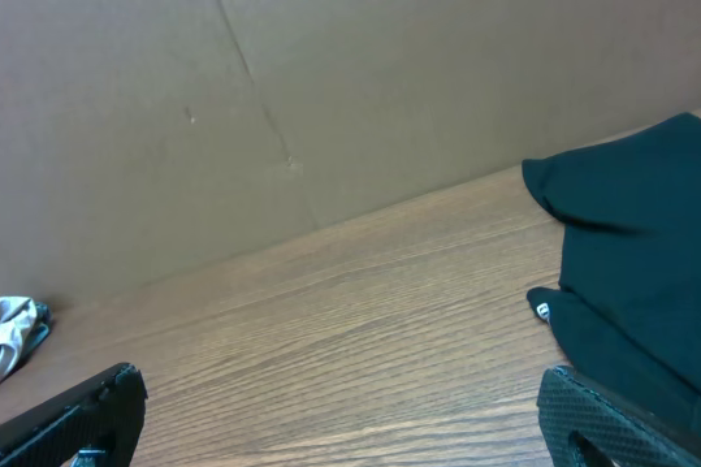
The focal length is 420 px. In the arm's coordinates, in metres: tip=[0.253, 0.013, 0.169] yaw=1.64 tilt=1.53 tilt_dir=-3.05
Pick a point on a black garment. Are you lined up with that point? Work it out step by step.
Black garment: pixel (652, 194)
Going straight down, the gripper lands: below the picture
Gap right in the picture ≈ 0.249 m
Gap up in the picture ≈ 0.305 m
Picture right, in the arm's axes = (cos(yaw), sin(yaw)) = (cos(1.64), sin(1.64)) = (-0.069, 0.998)
Picture up, in the arm's axes = (-sin(yaw), cos(yaw)) = (-0.998, -0.069)
Move = gap right * picture right + gap up * picture up = 0.249 * (-0.069, 0.998) + 0.305 * (-0.998, -0.069) = (-0.322, 0.227) m
Goal = tip + move = (0.253, 0.013) + (-0.322, 0.227) = (-0.069, 0.240) m
Length of the move = sqrt((-0.322)^2 + 0.227^2) = 0.394 m
Lined up (within 0.02 m)? 0.394 >= 0.02, so no
